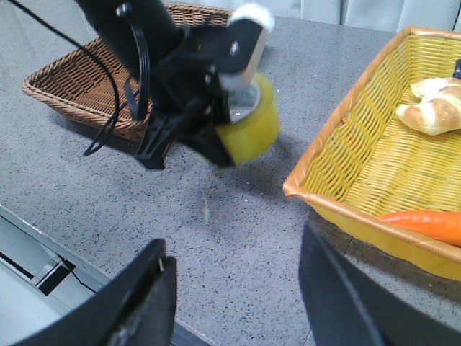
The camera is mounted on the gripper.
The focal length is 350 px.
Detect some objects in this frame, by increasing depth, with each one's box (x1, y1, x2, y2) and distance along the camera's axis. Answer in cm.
- orange carrot: [378, 210, 461, 246]; 30.7 cm
- yellow basket: [284, 27, 461, 281]; 41.0 cm
- bread roll: [396, 78, 461, 136]; 41.4 cm
- brown wicker basket: [22, 4, 231, 141]; 58.6 cm

